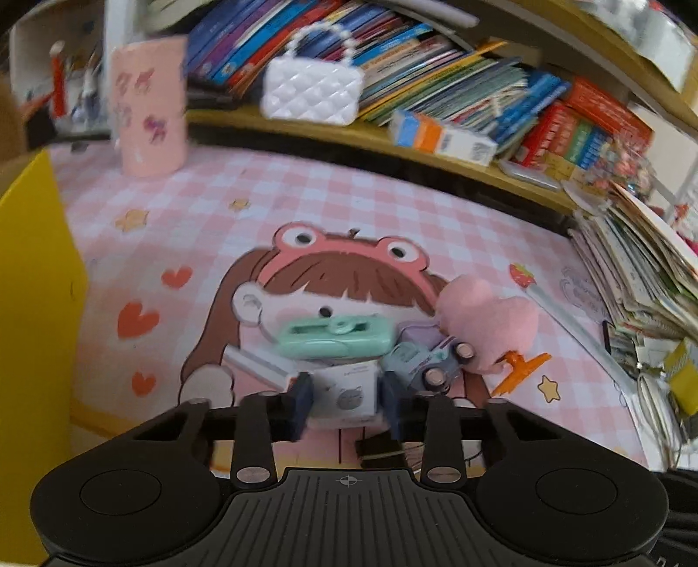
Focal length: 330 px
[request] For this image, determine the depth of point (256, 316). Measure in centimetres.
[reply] Around 21.7 cm.
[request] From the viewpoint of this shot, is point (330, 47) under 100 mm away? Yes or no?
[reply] No.
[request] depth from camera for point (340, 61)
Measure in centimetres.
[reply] Roughly 34.7 cm.
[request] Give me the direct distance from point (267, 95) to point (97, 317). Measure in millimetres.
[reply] 323 mm or so.
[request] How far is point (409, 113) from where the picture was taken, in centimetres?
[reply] Roughly 38.0 cm.
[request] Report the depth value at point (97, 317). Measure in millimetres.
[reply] It's 184 mm away.
